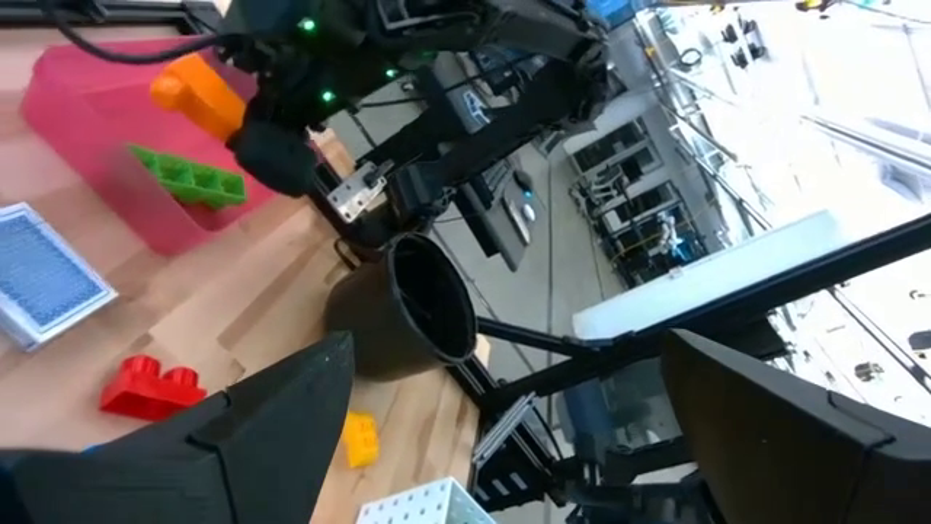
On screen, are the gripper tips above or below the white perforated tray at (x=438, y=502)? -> above
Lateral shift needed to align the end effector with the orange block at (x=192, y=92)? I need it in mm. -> left: 252 millimetres
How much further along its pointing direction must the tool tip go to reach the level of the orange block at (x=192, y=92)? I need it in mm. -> 336 millimetres
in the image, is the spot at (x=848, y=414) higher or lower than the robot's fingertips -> lower
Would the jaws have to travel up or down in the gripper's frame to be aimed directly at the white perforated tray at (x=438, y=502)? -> down
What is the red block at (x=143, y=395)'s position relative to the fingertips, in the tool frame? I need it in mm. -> left: 250 millimetres / down: 150 millimetres / forward: 192 millimetres
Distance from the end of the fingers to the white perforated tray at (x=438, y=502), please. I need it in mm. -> 394 millimetres
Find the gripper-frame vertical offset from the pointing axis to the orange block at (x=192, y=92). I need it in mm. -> up: 59 millimetres
